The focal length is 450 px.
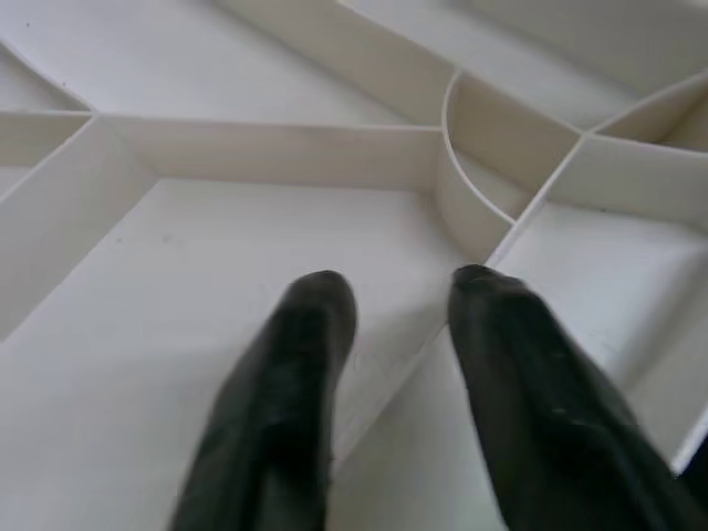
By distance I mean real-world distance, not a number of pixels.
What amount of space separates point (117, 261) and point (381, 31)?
0.11m

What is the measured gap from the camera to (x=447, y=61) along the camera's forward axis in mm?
130

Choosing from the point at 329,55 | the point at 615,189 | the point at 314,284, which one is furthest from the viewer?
the point at 329,55

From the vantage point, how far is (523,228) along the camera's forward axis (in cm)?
12.2

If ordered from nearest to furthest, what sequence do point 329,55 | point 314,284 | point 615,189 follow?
point 314,284 → point 615,189 → point 329,55

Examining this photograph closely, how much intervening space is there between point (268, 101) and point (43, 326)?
0.10 m

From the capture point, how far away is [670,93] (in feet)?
0.39

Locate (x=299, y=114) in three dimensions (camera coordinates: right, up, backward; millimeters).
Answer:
(-21, 53, -159)

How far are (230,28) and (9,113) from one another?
0.286 feet

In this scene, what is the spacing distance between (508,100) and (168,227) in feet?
0.36

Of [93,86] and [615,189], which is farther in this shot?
[93,86]

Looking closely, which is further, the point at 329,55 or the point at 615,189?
the point at 329,55

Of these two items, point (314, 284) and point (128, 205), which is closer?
point (314, 284)

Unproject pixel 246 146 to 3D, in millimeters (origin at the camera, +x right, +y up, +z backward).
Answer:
(-35, 37, -138)

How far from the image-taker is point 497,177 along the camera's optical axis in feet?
0.46

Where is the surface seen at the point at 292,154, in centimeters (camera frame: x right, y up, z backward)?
(-2.0, 3.4, -13.8)

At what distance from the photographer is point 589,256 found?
0.12 meters

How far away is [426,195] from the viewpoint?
0.459 feet

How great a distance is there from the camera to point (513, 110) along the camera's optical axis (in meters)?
0.12

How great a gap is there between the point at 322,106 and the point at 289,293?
0.323 ft

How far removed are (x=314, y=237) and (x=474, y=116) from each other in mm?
59

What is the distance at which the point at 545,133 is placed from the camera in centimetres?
11.9

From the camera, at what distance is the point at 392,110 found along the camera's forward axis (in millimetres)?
157
